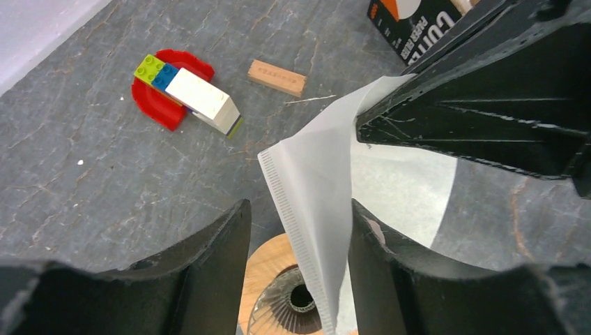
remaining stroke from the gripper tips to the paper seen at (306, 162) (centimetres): 2.0
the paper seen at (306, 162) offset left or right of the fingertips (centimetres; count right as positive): 0.6
